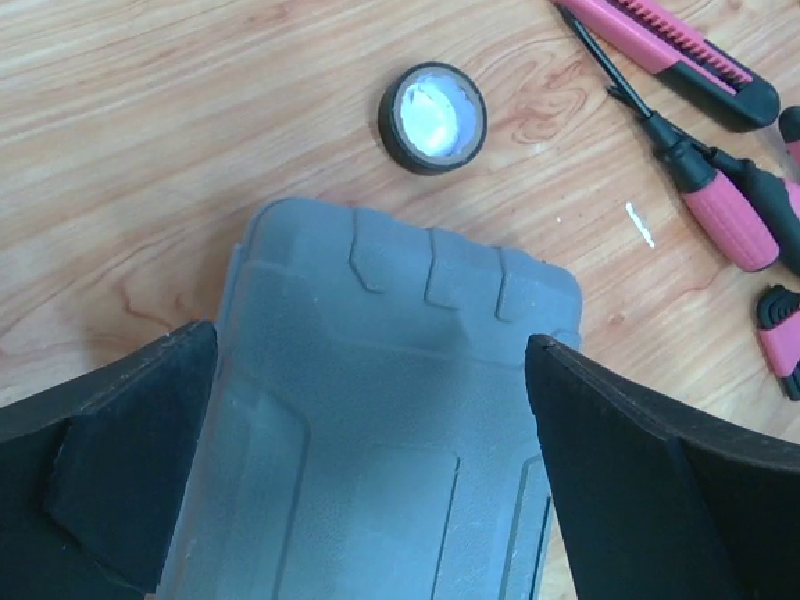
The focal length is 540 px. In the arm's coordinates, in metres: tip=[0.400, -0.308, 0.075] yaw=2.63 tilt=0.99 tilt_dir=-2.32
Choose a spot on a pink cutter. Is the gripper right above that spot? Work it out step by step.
Pink cutter: pixel (640, 24)
Spot straight below the gripper: (357, 337)
Error right in the image ≈ 0.141 m
Error up in the image ≈ 0.140 m
Image right, in the arm's axes = (cos(yaw), sin(yaw)) = (cos(2.63), sin(2.63)) = (-0.872, 0.490)
Image up, in the arm's axes = (-sin(yaw), cos(yaw)) = (-0.490, -0.872)
Move = error right × image right + error up × image up = 0.141 × (-0.872, 0.490) + 0.140 × (-0.490, -0.872) = (-0.192, -0.053) m
Goal = tip + move = (0.400, -0.308) + (-0.192, -0.053) = (0.208, -0.361) m
Length of the move = √((-0.192)² + (-0.053)²) = 0.199 m
Lined up (within 0.02 m)? 0.199 ≥ 0.02, so no
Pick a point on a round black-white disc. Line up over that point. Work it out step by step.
Round black-white disc: pixel (432, 118)
Spot straight below the gripper: (357, 337)
Error right in the image ≈ 0.038 m
Error up in the image ≈ 0.081 m
Image right, in the arm's axes = (cos(yaw), sin(yaw)) = (cos(2.63), sin(2.63)) = (-0.872, 0.490)
Image up, in the arm's axes = (-sin(yaw), cos(yaw)) = (-0.490, -0.872)
Move = error right × image right + error up × image up = 0.038 × (-0.872, 0.490) + 0.081 × (-0.490, -0.872) = (-0.073, -0.052) m
Goal = tip + move = (0.400, -0.308) + (-0.073, -0.052) = (0.327, -0.360) m
Length of the move = √((-0.073)² + (-0.052)²) = 0.090 m
Lined up already (within 0.02 m)? 0.090 ≥ 0.02, so no
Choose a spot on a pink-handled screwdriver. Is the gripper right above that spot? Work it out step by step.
Pink-handled screwdriver: pixel (717, 189)
Spot straight below the gripper: (357, 337)
Error right in the image ≈ 0.183 m
Error up in the image ≈ 0.067 m
Image right, in the arm's axes = (cos(yaw), sin(yaw)) = (cos(2.63), sin(2.63)) = (-0.872, 0.490)
Image up, in the arm's axes = (-sin(yaw), cos(yaw)) = (-0.490, -0.872)
Move = error right × image right + error up × image up = 0.183 × (-0.872, 0.490) + 0.067 × (-0.490, -0.872) = (-0.192, 0.031) m
Goal = tip + move = (0.400, -0.308) + (-0.192, 0.031) = (0.208, -0.277) m
Length of the move = √((-0.192)² + 0.031²) = 0.194 m
Lined up (within 0.02 m)? 0.194 ≥ 0.02, so no
